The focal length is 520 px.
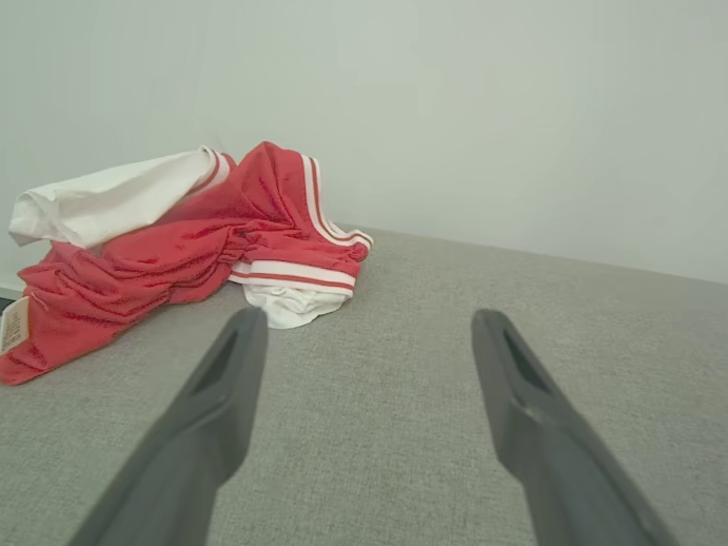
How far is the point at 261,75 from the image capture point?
2.166 ft

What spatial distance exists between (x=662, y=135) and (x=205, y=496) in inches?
27.26

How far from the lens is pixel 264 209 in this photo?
40.0cm

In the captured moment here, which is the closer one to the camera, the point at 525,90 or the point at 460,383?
the point at 460,383

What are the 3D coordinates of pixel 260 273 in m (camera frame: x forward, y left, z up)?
(0.351, 0.071, -0.001)

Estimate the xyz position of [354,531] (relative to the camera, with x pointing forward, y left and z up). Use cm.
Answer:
(21.5, 0.4, -11.4)

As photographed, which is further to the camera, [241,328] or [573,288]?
[573,288]

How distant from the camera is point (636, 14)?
57.6cm

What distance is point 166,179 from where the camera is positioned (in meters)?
0.383

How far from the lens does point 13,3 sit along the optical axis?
67.4cm

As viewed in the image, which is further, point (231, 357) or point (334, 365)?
point (334, 365)

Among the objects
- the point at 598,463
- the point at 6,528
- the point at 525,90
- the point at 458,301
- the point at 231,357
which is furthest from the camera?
the point at 525,90

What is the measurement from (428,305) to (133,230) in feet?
0.711

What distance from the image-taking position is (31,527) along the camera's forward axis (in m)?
0.206

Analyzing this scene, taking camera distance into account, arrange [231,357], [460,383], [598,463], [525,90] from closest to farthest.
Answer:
[598,463] → [231,357] → [460,383] → [525,90]

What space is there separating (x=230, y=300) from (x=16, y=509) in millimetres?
184

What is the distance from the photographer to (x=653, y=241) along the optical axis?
66.6 cm

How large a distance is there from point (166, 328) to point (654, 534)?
1.051 feet

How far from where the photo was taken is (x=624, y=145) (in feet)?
2.063

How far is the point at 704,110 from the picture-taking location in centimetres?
60.1

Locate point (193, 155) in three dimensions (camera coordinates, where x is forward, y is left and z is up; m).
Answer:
(0.398, 0.132, 0.091)

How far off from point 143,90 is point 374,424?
0.616 meters

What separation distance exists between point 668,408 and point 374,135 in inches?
19.06
